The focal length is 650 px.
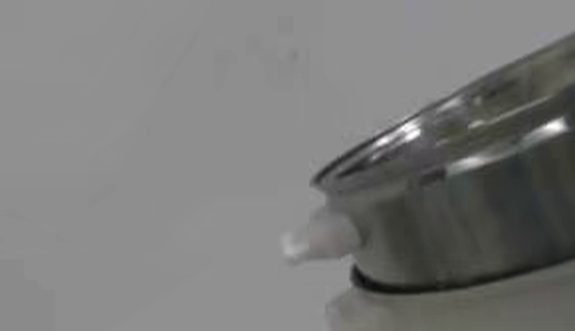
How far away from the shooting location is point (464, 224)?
32.4cm

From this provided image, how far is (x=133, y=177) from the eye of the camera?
698 millimetres

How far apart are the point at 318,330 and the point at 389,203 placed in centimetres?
41.2

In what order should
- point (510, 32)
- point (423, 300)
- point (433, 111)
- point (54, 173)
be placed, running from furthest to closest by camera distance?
point (510, 32)
point (54, 173)
point (433, 111)
point (423, 300)

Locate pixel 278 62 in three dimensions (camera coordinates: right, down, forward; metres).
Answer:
(-0.012, -0.108, 0.716)

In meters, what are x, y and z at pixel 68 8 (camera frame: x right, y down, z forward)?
(-0.231, -0.163, 0.685)

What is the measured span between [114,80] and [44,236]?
18.5cm

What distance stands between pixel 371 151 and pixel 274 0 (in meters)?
0.262

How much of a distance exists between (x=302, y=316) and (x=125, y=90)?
1.032 ft

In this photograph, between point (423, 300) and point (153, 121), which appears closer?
point (423, 300)

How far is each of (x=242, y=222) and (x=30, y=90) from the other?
0.267 m

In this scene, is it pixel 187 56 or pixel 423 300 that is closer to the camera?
pixel 423 300

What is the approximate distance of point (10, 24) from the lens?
0.677 metres

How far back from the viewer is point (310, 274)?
0.726 metres

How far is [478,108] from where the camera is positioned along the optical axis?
21.41 inches

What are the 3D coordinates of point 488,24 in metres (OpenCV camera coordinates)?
(0.212, -0.147, 0.741)

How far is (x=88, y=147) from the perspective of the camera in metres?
0.690

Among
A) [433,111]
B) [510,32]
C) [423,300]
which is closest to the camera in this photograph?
[423,300]

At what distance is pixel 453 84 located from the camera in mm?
740

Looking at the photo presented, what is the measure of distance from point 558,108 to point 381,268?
136mm

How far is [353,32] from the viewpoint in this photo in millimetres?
725

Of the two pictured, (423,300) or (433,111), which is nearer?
(423,300)

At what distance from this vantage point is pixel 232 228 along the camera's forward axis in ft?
2.339
